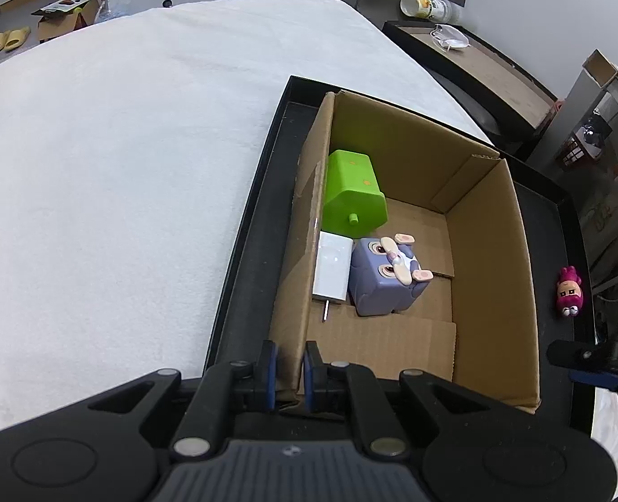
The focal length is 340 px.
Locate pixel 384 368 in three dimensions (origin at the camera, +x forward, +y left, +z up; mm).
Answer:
(215, -52, -79)

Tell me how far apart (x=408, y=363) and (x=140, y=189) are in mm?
250

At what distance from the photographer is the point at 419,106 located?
397 millimetres

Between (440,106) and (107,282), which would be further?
(440,106)

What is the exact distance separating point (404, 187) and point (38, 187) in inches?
13.04

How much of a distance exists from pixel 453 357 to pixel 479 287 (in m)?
0.06

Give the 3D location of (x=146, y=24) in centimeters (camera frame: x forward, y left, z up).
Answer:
(37.2, 23.3, 34.3)

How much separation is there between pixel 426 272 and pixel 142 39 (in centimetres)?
45.3

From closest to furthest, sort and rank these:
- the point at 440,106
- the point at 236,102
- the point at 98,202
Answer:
the point at 98,202
the point at 236,102
the point at 440,106

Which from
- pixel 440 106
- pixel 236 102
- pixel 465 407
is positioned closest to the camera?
pixel 465 407

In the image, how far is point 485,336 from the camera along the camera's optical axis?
209 millimetres

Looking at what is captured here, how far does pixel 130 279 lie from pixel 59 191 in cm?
11.8

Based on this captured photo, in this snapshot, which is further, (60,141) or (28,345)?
(60,141)

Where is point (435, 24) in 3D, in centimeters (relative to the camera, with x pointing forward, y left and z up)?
(61.8, -30.4, 53.6)

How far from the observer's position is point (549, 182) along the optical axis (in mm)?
352

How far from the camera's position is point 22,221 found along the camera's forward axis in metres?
0.21

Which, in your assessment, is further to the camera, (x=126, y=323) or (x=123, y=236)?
(x=123, y=236)

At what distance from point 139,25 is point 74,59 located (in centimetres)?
11.4

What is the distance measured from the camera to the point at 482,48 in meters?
0.69

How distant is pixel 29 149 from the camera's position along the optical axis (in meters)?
0.24

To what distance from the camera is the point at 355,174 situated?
230 mm

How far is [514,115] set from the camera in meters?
0.44

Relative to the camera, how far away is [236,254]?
220mm
